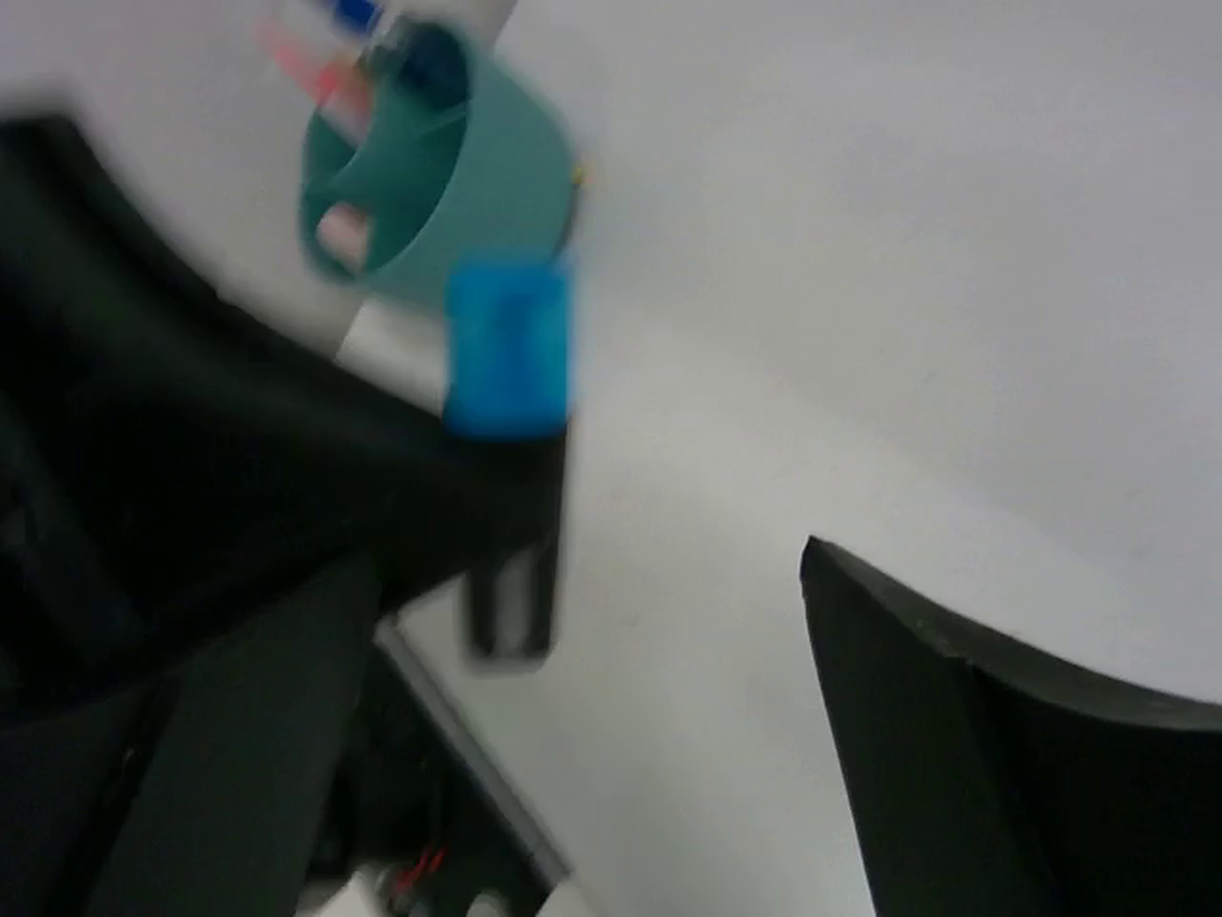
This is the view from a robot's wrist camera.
Operator: In comparison to the teal organizer at (455, 182), how is the blue cap at (506, 306) placed relative to the camera: farther or closer?
Robot: closer
Operator: Given a maximum jaw aperture of 2 inches, is the blue cap at (506, 306) narrow enough to be grasped between the jaws? Reply YES or NO.
Robot: YES
